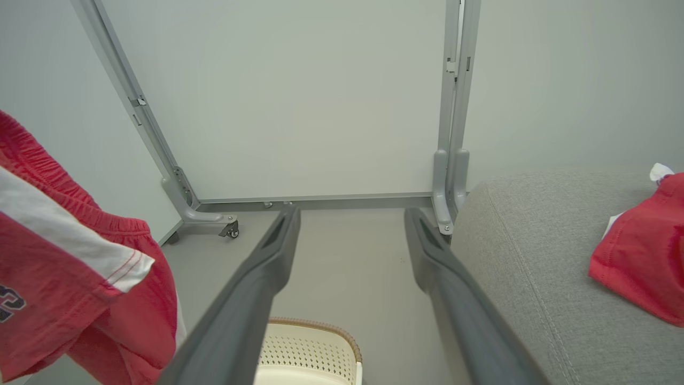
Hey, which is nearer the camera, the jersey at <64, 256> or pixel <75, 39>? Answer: The jersey at <64, 256>
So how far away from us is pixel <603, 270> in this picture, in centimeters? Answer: 26.0 centimeters
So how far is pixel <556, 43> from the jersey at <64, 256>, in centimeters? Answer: 94.4 centimeters
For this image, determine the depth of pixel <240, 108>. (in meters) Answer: 0.842 meters
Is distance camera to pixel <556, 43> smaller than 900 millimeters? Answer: Yes
